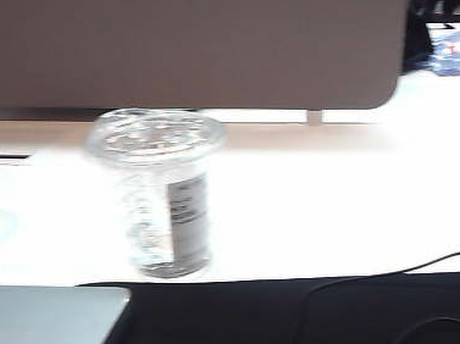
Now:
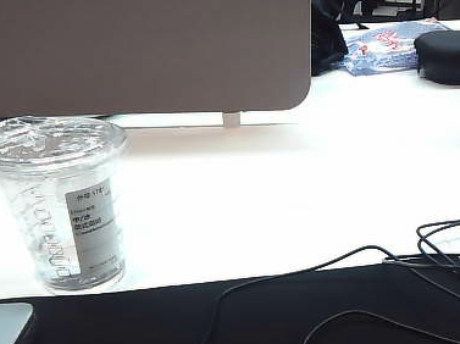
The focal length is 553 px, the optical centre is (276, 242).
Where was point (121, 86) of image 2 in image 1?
[209, 81]
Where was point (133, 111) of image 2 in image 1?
[220, 106]
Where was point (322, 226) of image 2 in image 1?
[409, 229]
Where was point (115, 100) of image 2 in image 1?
[206, 94]
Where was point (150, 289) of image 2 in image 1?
[240, 282]
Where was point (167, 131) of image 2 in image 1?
[251, 126]
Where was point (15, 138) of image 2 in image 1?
[121, 128]
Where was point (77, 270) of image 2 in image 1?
[170, 258]
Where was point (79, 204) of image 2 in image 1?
[178, 195]
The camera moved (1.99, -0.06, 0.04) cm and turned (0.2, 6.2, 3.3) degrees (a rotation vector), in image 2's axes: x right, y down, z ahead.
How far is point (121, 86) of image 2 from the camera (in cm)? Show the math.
In image 1: (209, 81)
Lens distortion: small
Without the rotation = (209, 81) rotated by (-0.2, -6.2, -3.3) degrees = (138, 86)
Disparity in x = 138 − 121 = 17 px
Pixels from centre = 138 − 276 = -138 px
Depth = (focal length × move right − pixels from centre × move ahead) ÷ disparity = (553 × 1.99 − (-138) × 0.04) ÷ 17 = (1100.47 − (-5.52)) ÷ 17 = 1105.99 ÷ 17 = 65.1 cm
